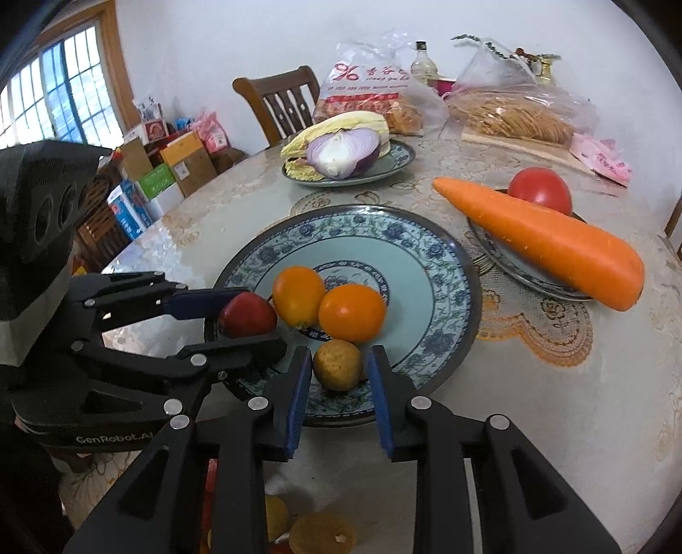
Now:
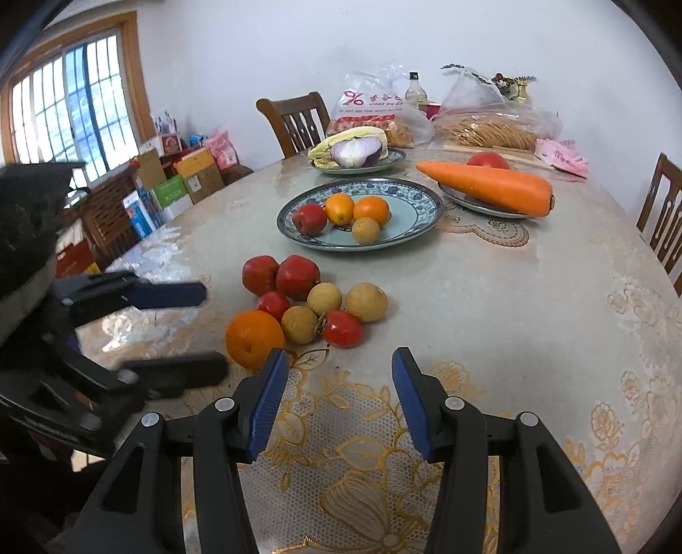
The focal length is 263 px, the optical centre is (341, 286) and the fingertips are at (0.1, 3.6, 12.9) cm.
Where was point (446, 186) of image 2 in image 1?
[480, 227]
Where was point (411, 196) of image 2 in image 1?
[425, 248]
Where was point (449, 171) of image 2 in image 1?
[486, 206]
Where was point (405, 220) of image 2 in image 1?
[413, 312]
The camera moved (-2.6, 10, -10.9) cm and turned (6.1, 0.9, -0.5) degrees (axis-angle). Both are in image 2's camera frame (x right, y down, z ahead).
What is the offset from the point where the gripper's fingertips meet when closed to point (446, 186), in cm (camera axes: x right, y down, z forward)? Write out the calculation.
Same point in image 1: (480, 227)
Lens distortion: too large to triangulate
Depth ~ 29.2 cm
Right of the camera ~ 13.0 cm
Down from the camera ~ -12.5 cm
From the fingertips = (right, down, depth) - fingertips = (13.0, -12.5, 29.2) - (0.1, 3.6, 12.9) = (12.9, -16.1, 16.3) cm
Is that point where the fingertips would close? no
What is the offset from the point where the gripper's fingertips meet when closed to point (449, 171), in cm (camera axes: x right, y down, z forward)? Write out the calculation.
Same point in image 1: (486, 206)
Lens distortion: too large to triangulate
Depth ~ 27.2 cm
Right of the camera ~ 12.8 cm
Down from the camera ~ -13.6 cm
From the fingertips = (right, down, depth) - fingertips = (12.8, -13.6, 27.2) - (0.1, 3.6, 12.9) = (12.7, -17.2, 14.3) cm
Is that point where the fingertips would close? no
